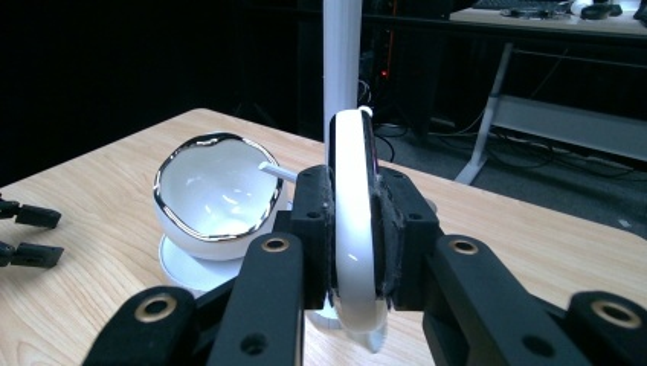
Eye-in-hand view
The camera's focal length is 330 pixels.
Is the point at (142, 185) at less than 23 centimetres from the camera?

no

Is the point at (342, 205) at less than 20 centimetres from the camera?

yes

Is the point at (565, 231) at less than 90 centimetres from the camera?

yes

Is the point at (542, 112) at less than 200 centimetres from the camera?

yes

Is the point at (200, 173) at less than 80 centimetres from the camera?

yes

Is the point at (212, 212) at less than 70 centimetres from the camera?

yes

